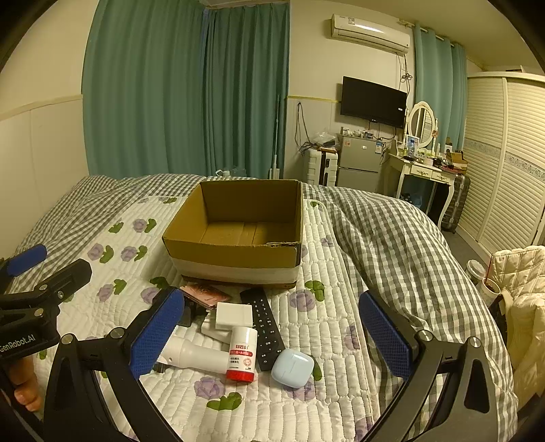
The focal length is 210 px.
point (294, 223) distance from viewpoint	49 centimeters.
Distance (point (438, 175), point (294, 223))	202 centimeters.
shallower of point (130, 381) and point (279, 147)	Point (130, 381).
